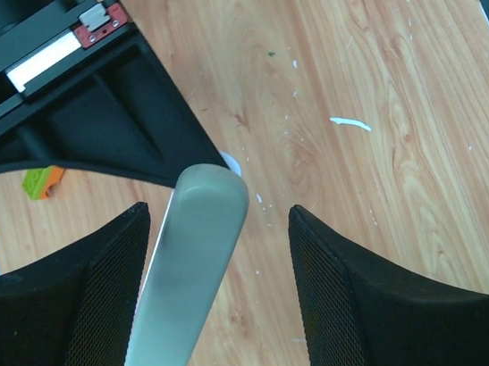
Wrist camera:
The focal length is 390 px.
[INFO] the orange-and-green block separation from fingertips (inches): 16
